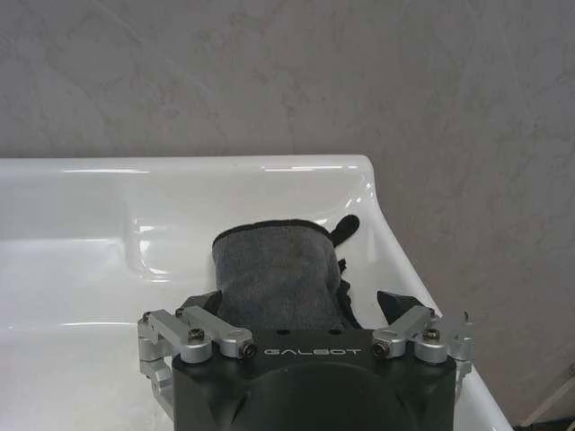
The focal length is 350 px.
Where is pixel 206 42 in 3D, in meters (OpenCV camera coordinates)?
(-0.058, -0.133, 0.263)

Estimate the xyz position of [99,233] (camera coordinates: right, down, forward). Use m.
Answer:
(-0.162, 0.013, 0.309)

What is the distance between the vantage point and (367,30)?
0.893ft

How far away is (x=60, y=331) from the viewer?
0.817 feet

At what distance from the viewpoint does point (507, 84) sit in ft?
1.072

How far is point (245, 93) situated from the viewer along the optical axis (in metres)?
0.291

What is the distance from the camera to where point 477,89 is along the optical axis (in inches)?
12.77

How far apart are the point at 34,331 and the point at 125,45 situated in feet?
0.709

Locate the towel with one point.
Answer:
(273,269)

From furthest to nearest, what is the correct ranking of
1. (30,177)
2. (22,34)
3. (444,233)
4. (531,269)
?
(531,269) > (444,233) > (30,177) > (22,34)

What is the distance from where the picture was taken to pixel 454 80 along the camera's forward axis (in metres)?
0.315

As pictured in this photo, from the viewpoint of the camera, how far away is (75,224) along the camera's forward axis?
0.995 feet

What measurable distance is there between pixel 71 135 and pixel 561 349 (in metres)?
0.870

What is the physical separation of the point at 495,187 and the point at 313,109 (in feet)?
0.798

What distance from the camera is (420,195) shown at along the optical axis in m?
0.389

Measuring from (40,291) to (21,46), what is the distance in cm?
18.0

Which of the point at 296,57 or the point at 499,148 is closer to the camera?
the point at 296,57

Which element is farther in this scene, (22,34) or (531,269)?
(531,269)
